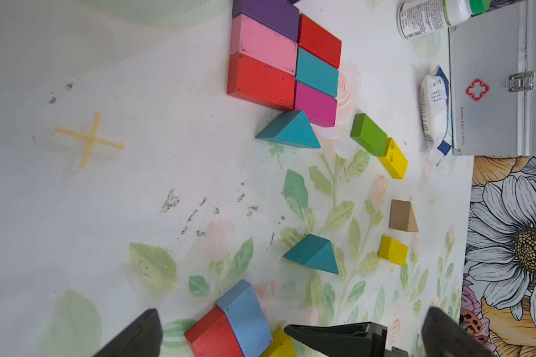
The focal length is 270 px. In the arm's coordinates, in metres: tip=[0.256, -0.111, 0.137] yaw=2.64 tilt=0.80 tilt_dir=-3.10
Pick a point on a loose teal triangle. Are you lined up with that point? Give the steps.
Loose teal triangle: pixel (312, 253)
Where the gripper would land if lowered vertically: (174, 235)
Offset right in the image ≈ 0.119 m
Offset up in the image ≈ -0.036 m
Image right, in the arm's axes = (cos(yaw), sin(yaw)) = (cos(2.64), sin(2.64)) = (-0.877, 0.481)
Image up, in the arm's axes = (-sin(yaw), cos(yaw)) = (-0.481, -0.877)
Move = offset right * image right + offset up * image up = 0.119 * (-0.877, 0.481) + (-0.036) * (-0.481, -0.877) = (-0.087, 0.089) m
Goal = tip + move = (0.256, -0.111) + (-0.087, 0.089) = (0.169, -0.022) m
Distance to move = sqrt((-0.087)^2 + 0.089^2) = 0.124 m
Lined up (within 0.02 m)? 0.124 >= 0.02, so no
